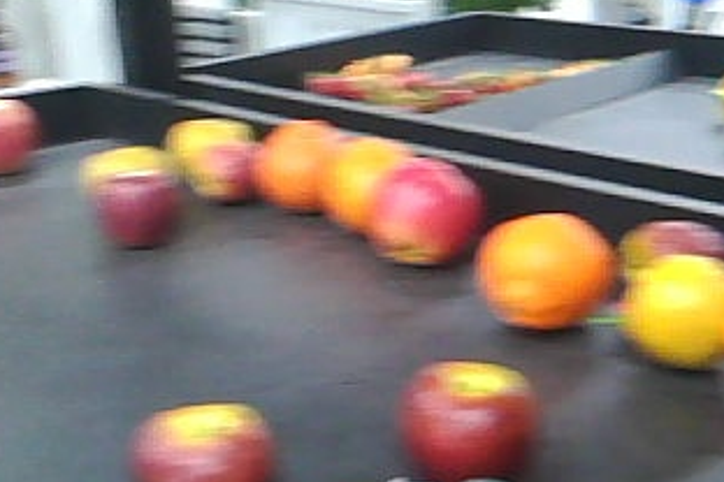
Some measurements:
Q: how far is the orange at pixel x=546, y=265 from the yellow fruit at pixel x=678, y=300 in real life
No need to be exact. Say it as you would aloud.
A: Eleven centimetres.
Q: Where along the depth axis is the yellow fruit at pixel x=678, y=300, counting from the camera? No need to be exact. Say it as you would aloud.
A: Eighty centimetres.
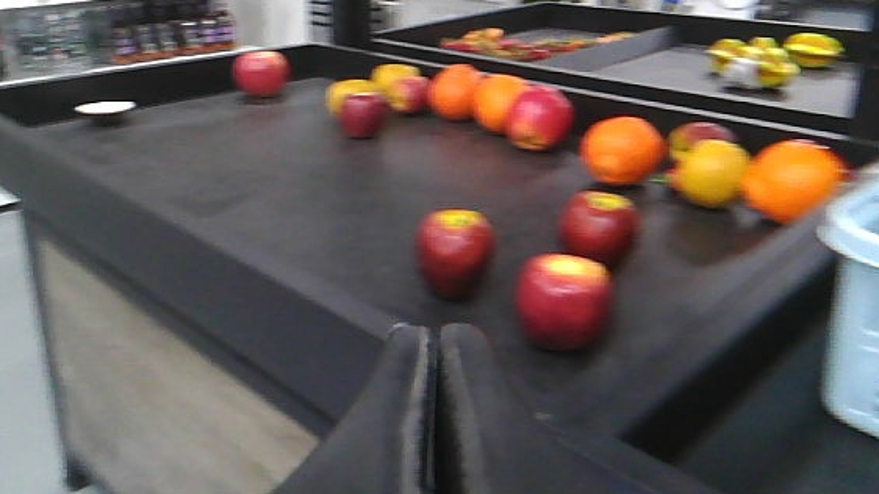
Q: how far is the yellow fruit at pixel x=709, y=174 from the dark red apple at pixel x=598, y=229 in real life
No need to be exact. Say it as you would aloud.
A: Twenty-five centimetres.
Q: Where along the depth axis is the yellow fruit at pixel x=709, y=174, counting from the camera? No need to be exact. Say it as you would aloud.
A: Ninety centimetres.
